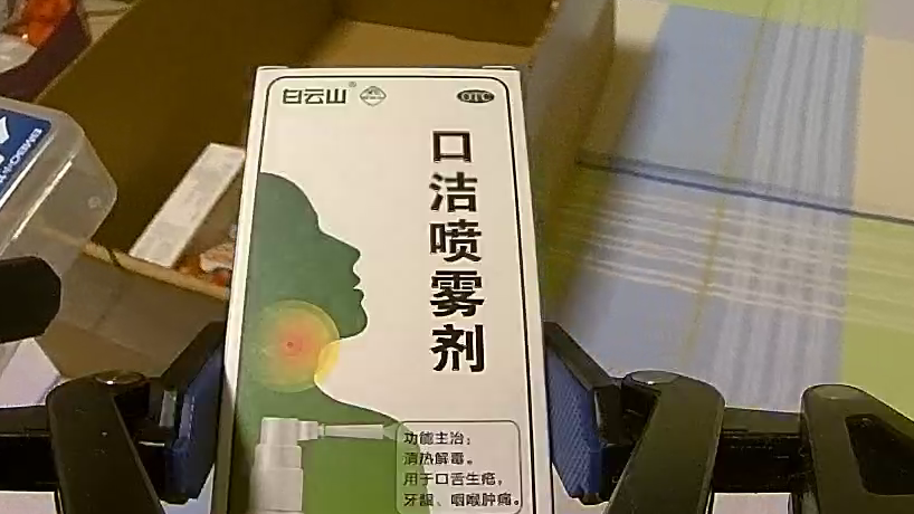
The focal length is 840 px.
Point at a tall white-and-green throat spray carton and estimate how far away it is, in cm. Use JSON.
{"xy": [386, 317], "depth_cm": 12.4}
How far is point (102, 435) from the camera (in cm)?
8.3
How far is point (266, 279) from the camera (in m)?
0.129
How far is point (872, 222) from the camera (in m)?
0.401
